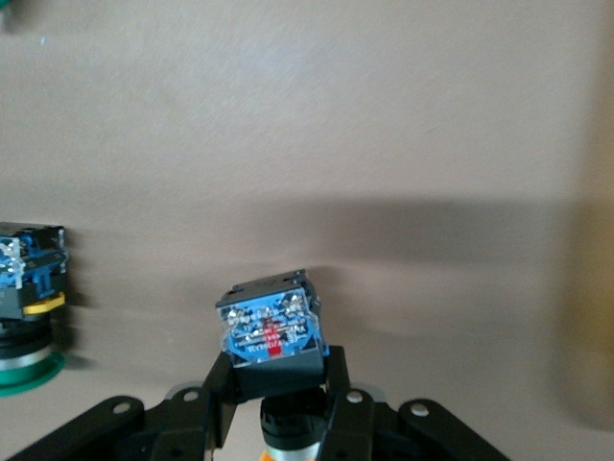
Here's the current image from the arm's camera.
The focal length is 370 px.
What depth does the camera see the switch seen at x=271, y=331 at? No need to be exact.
It's 14 centimetres away.
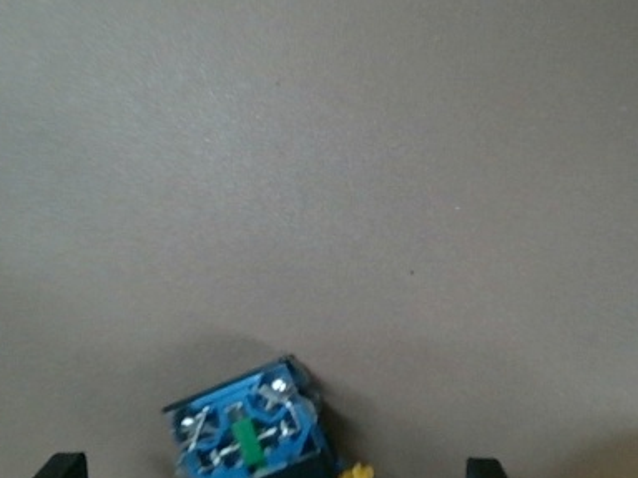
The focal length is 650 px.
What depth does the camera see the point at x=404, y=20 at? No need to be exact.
It's 19 centimetres away.
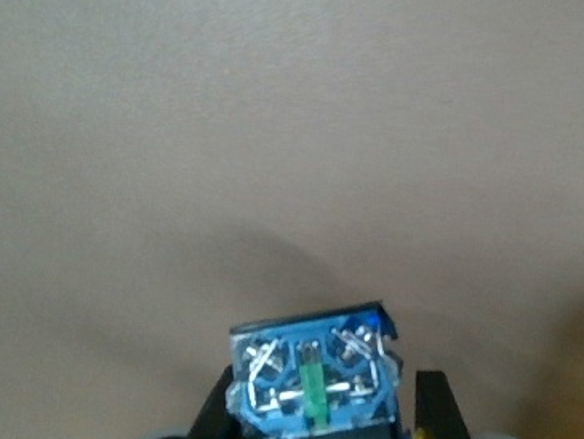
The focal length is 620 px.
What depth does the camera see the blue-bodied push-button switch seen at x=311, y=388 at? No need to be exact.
It's 13 centimetres away.
